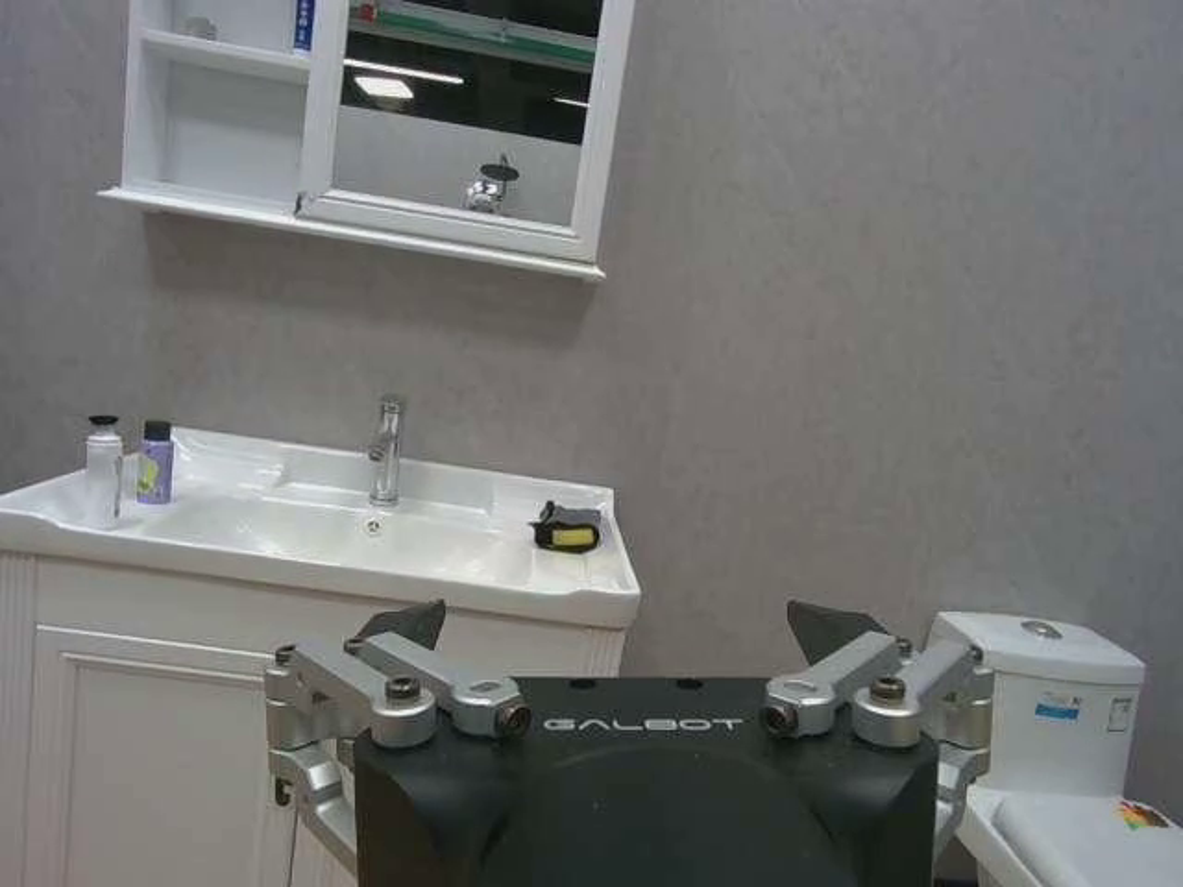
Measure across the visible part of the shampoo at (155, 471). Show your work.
Actual span ≈ 12.8 cm
Endpoints: (152, 504), (161, 421)
Apparent span = √((161 - 152)² + (504 - 421)²) = 83 px
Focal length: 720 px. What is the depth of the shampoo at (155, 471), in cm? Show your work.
Depth = focal length · actual span / apparent span = 720 · 12.8 / 83 = 111.0 cm
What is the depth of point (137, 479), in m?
1.111
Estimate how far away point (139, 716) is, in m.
0.903
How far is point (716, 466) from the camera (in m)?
1.358
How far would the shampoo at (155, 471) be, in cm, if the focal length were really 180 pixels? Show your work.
Depth = focal length · actual span / apparent span = 180 · 12.8 / 83 = 27.8 cm
